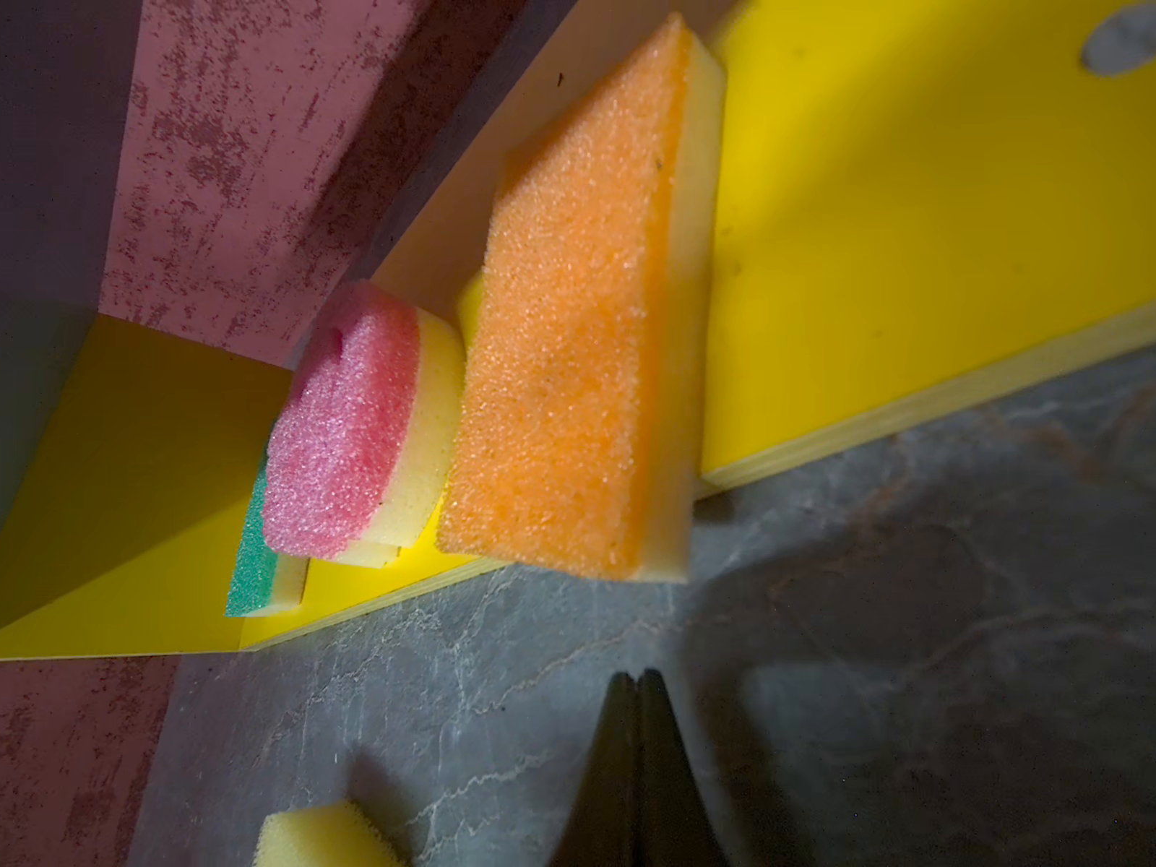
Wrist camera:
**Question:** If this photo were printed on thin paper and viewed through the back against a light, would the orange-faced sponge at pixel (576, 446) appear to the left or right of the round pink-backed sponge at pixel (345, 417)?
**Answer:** Left.

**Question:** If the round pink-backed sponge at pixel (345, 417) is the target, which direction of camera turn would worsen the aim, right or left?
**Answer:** Right.

